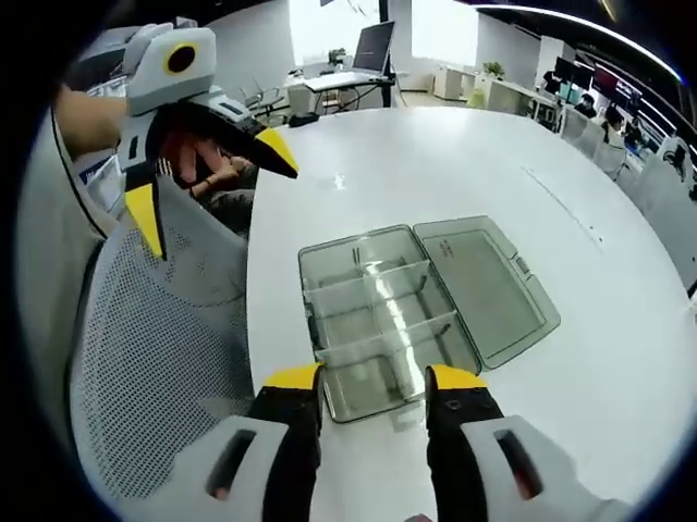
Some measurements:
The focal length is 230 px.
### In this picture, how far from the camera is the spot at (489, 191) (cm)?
~34.6 centimeters.

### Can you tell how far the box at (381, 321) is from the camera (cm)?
~22.1 centimeters.

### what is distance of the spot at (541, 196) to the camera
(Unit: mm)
~347 millimeters.

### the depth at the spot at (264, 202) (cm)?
~35.3 centimeters.

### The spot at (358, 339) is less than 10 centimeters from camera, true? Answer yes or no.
No.

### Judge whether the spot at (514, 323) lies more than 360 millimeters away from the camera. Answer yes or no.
No.

